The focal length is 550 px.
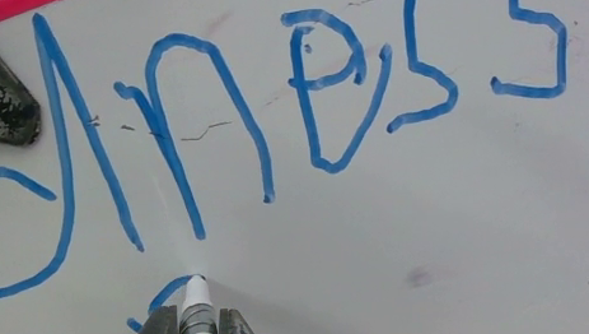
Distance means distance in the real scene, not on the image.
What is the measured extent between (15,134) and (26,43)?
0.078 feet

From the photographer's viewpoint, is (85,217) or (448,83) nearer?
(85,217)

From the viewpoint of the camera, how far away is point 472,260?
20.9cm

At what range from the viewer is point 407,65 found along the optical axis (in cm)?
17.7

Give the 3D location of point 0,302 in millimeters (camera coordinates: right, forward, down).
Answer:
(-92, 158, 42)

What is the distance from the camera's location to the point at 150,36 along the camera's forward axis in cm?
15.1

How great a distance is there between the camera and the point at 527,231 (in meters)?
0.211

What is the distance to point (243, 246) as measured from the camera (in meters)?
0.178

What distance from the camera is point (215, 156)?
0.546 ft

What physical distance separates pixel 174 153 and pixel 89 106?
0.092ft

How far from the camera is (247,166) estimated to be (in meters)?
0.171

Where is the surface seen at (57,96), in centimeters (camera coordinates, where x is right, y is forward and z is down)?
(-6.5, 14.7, -2.0)

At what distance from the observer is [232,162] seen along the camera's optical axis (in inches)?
6.65

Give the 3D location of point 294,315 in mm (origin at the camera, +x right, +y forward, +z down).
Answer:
(0, 192, 52)

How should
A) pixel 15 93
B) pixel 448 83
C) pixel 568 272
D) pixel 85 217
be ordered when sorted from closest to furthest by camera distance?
pixel 15 93
pixel 85 217
pixel 448 83
pixel 568 272

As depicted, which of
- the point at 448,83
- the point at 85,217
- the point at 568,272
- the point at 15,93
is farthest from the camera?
the point at 568,272

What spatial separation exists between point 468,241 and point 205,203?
3.80 inches

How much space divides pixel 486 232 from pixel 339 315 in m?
0.060

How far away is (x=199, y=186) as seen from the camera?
0.168m

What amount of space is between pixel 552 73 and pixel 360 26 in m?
0.069

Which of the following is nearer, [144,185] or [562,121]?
[144,185]

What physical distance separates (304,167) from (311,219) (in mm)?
18

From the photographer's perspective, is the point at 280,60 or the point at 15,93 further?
the point at 280,60
